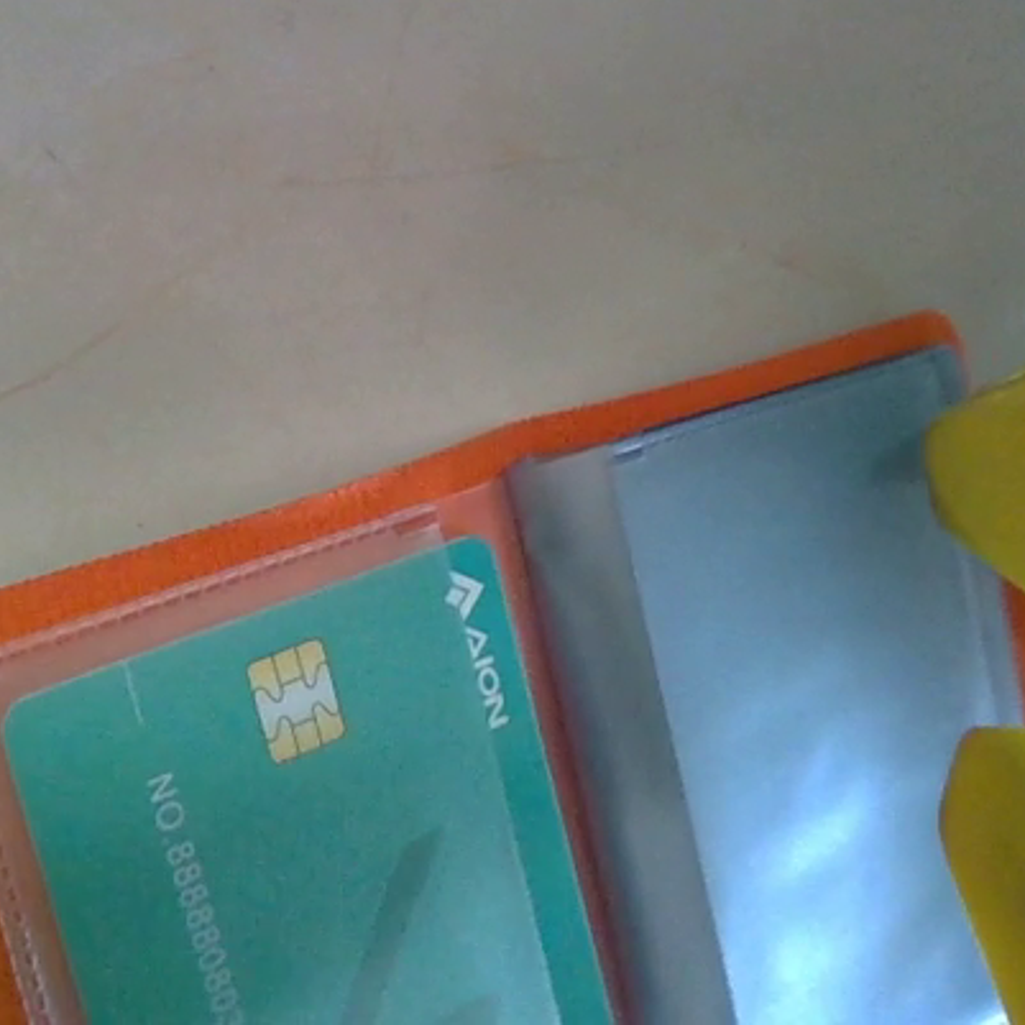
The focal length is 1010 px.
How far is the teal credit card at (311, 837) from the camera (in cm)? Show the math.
Real size ≈ 5.4 cm
Edges: (53, 904), (548, 776)
Apparent size = √((548 - 53)² + (904 - 776)²) = 511 px
Depth = focal length · real size / apparent size = 1010 · 5.4 / 511 = 10.7 cm
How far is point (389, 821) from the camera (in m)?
0.107
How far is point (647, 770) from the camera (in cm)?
12.6
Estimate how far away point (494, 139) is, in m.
0.128
